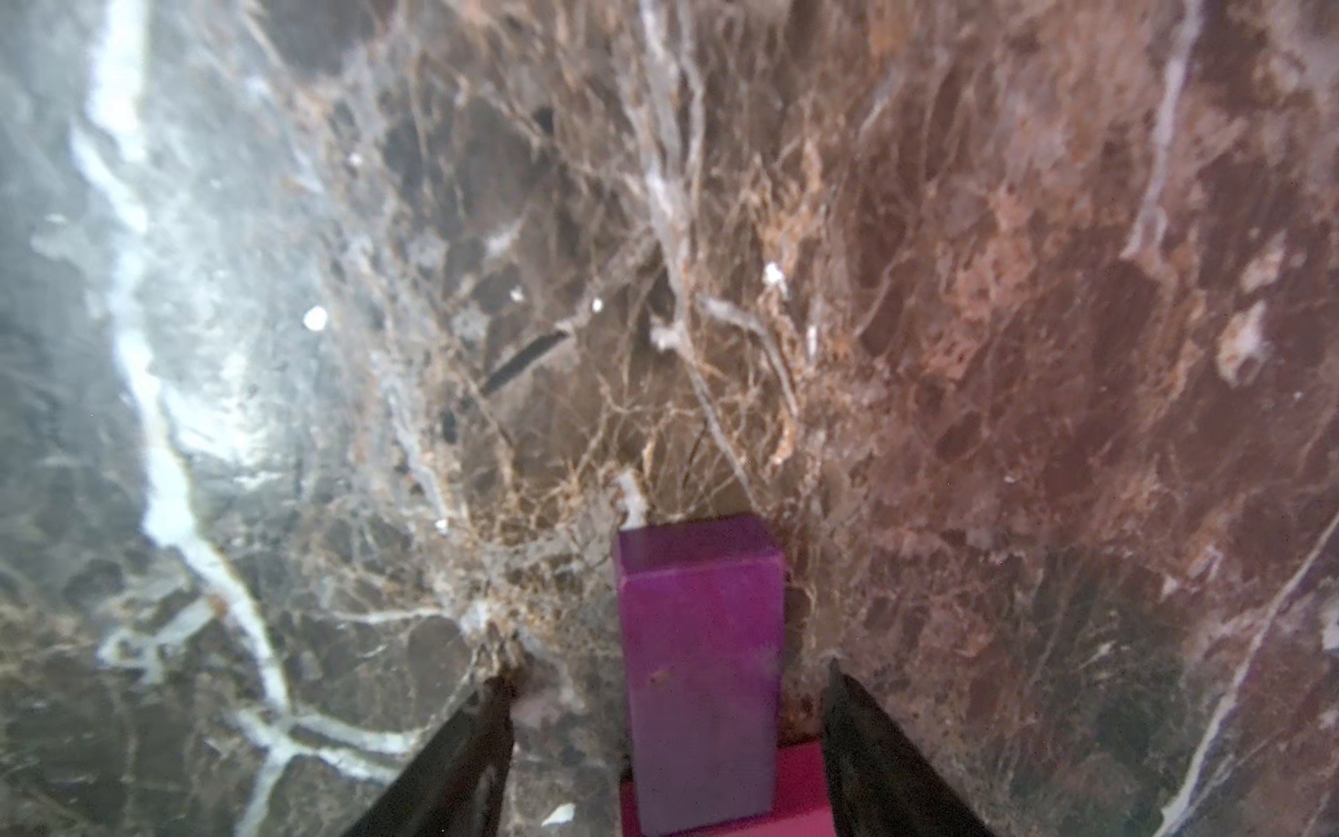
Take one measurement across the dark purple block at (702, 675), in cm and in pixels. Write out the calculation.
Physical span ≈ 2.9 cm
Edges: (626, 682), (782, 668)
Span in the image = √((782 − 626)² + (682 − 668)²) = 157 px
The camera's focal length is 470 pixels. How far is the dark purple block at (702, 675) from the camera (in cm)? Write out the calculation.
Depth = focal length × physical span ÷ span in the image = 470 × 2.9 ÷ 157 = 8.7 cm
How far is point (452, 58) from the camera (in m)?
0.063
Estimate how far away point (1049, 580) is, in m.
0.112
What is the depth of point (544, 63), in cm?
6.5
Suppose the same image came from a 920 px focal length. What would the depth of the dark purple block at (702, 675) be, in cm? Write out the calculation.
Depth = focal length × physical span ÷ span in the image = 920 × 2.9 ÷ 157 = 17.0 cm
